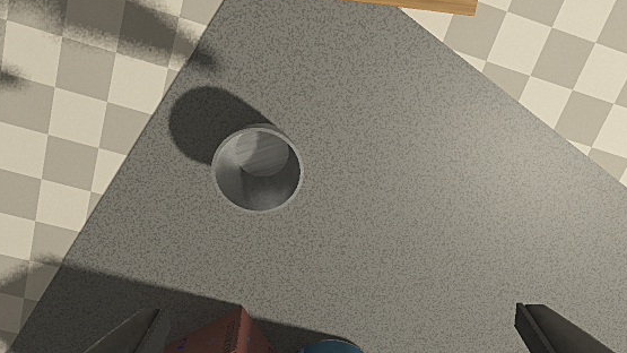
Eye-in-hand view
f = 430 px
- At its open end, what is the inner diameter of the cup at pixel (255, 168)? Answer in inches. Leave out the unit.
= 2
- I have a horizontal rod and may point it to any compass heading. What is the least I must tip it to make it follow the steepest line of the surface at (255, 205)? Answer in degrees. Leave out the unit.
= 81
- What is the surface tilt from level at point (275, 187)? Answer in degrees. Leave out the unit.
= 78
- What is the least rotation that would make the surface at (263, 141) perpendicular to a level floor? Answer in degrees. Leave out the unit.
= 90
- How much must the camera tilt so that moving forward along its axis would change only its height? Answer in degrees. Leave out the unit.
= 21
